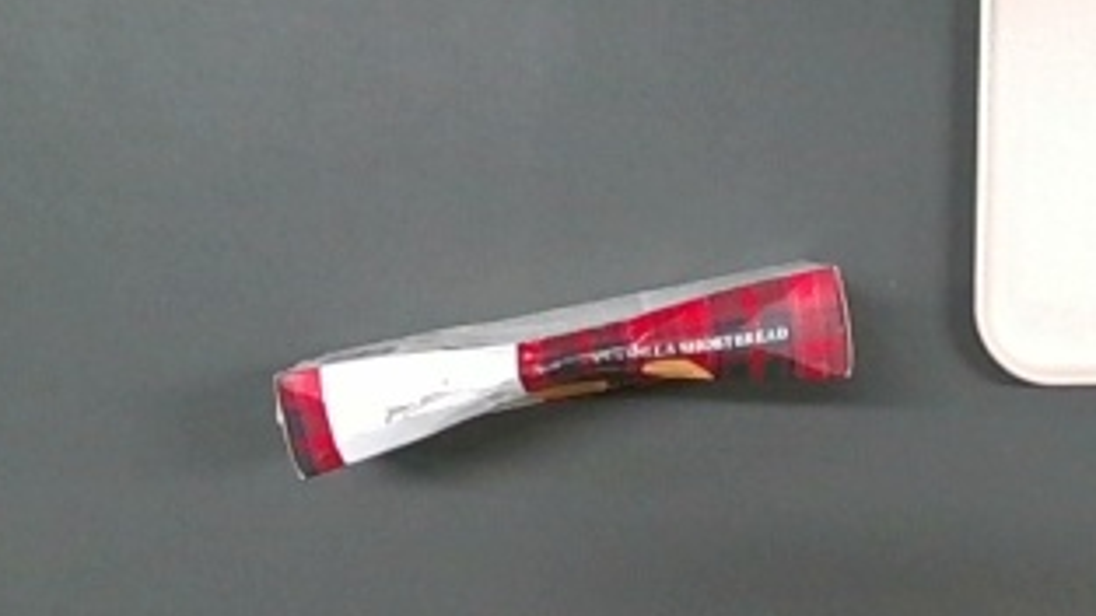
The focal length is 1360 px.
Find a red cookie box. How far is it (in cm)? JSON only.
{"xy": [569, 365], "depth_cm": 48.8}
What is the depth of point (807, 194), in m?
0.586
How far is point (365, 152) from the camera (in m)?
0.590
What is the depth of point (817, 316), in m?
0.493
